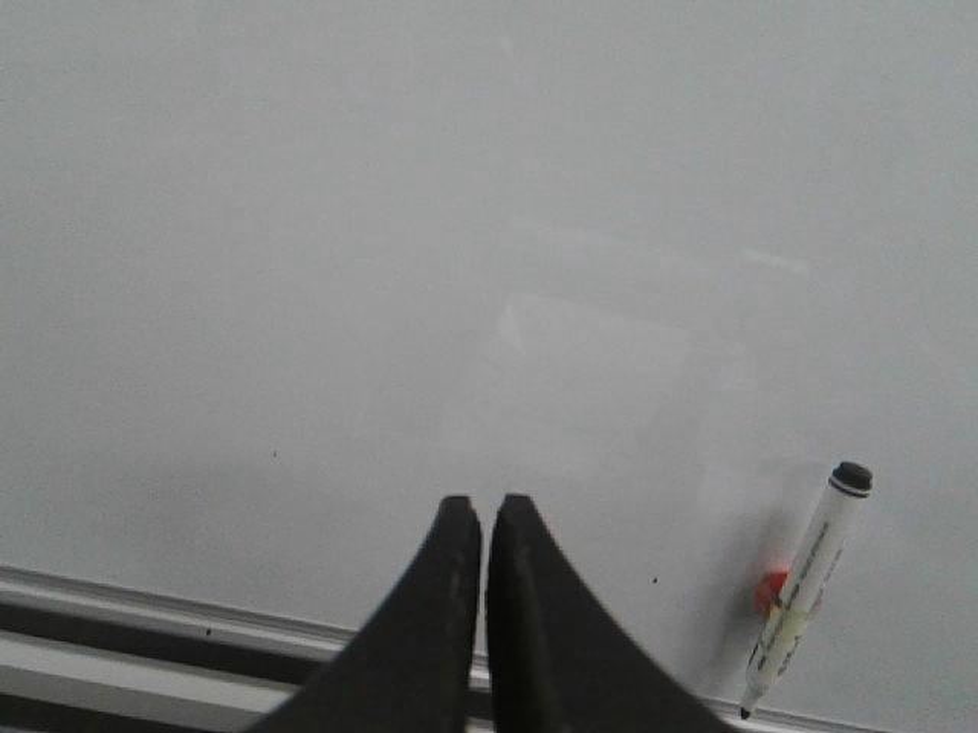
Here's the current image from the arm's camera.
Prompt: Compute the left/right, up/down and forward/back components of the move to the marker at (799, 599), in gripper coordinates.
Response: Right 13.2 centimeters, down 14.3 centimeters, forward 16.0 centimeters.

